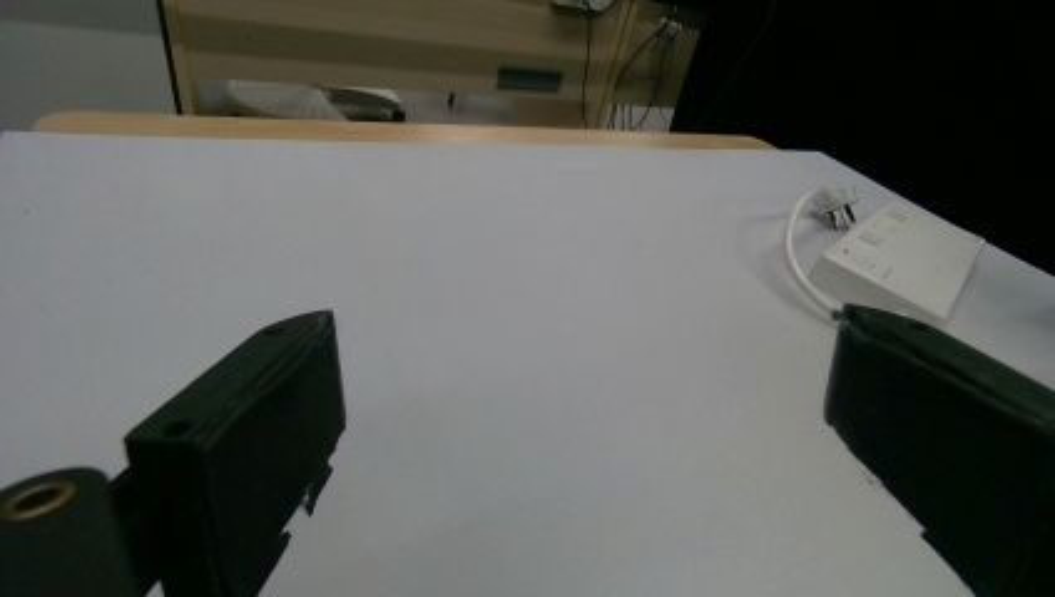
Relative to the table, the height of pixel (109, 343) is 0 inches.
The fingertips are 4 inches off the table.
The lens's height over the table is 7 inches.
